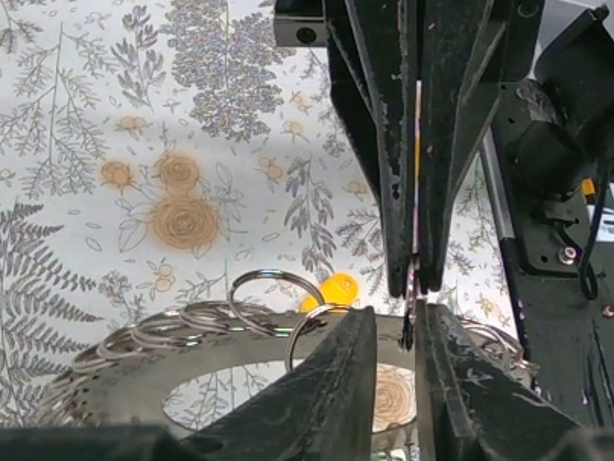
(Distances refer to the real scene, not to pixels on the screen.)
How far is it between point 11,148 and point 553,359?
1.290 ft

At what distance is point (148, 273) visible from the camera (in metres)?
0.424

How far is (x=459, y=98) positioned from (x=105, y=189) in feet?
1.141

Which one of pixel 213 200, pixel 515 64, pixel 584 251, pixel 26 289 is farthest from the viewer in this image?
pixel 584 251

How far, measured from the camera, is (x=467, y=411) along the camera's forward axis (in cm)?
8.1

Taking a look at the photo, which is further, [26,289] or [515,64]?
[26,289]

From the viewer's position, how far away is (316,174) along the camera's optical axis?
1.623 feet

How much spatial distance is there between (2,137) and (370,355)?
1.303 ft

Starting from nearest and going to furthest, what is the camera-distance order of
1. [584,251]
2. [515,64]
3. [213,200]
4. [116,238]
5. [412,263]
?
[412,263] < [515,64] < [116,238] < [213,200] < [584,251]

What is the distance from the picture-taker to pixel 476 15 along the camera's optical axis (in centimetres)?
13.7

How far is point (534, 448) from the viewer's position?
0.067m

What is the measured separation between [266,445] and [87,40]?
0.496 metres

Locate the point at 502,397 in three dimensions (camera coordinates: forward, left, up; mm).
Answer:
(85, -26, -23)

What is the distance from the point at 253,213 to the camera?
464mm

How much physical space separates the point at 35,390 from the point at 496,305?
0.299 m

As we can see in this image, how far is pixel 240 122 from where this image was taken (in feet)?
1.655

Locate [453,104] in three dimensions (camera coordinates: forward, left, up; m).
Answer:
(0.141, -0.032, 0.028)

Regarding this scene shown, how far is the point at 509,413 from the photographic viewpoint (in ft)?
0.260

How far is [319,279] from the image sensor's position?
447mm

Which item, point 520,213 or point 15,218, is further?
point 520,213

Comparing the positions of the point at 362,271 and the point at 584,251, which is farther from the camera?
the point at 584,251

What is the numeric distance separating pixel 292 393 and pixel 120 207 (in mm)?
373

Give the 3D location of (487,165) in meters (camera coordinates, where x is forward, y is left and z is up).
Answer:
(0.538, -0.153, 0.055)
